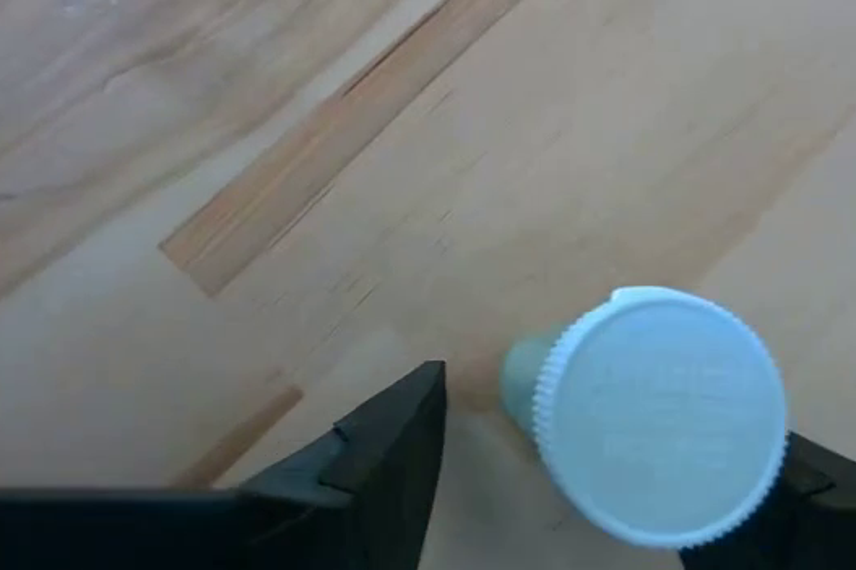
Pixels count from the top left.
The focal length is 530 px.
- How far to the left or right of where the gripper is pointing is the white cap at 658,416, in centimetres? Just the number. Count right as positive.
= +0.8
